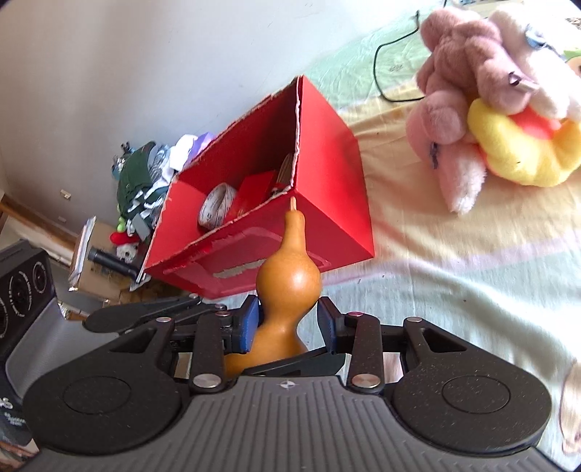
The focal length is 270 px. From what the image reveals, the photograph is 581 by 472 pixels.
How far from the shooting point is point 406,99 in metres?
0.327

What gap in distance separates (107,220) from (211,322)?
190.5 cm

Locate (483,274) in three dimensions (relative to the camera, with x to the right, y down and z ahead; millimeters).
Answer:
(160, 32, 178)

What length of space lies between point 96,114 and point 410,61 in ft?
3.436

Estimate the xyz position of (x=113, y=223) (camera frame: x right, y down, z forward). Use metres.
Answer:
(-1.199, -0.084, 1.580)

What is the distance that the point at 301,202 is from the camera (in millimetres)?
194

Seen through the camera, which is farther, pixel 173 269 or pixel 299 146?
pixel 173 269

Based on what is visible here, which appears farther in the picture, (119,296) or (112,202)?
(112,202)

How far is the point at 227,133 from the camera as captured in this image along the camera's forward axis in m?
0.360

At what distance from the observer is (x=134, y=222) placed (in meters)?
0.760

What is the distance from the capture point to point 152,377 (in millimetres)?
53

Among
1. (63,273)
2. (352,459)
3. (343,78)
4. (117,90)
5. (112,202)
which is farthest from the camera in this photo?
(63,273)

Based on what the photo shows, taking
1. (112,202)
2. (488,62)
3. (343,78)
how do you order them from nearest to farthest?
1. (488,62)
2. (343,78)
3. (112,202)

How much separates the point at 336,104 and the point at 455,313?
400 mm

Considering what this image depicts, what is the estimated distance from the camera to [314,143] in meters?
0.233

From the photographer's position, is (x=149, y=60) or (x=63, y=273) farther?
(x=63, y=273)

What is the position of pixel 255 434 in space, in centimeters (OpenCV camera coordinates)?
(-0.6, 3.7, 4.0)

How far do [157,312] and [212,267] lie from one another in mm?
145

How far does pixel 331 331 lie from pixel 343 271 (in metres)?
0.190

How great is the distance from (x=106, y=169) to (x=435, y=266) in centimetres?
136.7

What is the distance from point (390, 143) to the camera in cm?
31.5

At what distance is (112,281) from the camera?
3.519 feet

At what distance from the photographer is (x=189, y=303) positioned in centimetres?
17.0
